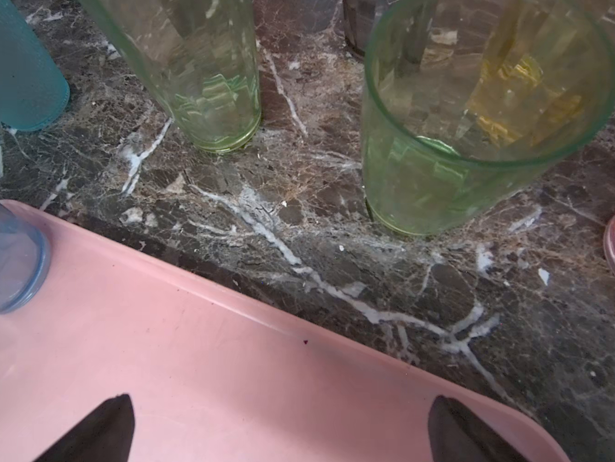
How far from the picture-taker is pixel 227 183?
21.3 cm

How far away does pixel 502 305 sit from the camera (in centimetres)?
17.9

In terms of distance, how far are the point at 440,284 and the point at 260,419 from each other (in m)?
0.12

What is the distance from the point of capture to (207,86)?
0.543 feet

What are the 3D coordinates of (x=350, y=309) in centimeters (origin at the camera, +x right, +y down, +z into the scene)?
(2.4, 4.3, 18.1)

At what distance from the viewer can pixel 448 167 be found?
0.363 feet

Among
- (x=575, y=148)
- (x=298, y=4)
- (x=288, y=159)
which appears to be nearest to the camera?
(x=575, y=148)

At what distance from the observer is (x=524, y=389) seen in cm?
16.5

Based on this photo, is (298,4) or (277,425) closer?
(277,425)

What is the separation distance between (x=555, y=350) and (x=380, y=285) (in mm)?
90

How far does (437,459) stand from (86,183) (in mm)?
257

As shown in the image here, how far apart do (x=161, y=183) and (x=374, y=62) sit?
0.16 m

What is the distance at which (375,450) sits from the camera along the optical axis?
0.15 meters

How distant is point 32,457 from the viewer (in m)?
0.16

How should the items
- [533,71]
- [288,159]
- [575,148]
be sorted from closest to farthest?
[575,148]
[533,71]
[288,159]

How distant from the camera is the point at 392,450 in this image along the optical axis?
155 millimetres

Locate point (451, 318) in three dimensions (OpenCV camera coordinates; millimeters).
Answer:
(78, 45, 178)

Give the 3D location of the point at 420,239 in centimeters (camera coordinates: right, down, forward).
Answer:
(6.7, 0.5, 19.4)

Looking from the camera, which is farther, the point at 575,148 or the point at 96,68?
the point at 96,68

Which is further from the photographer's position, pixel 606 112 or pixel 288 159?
pixel 288 159

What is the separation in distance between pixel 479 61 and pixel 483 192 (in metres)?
0.07

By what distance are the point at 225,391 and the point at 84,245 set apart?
13.2 centimetres

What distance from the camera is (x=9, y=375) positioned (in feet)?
0.56
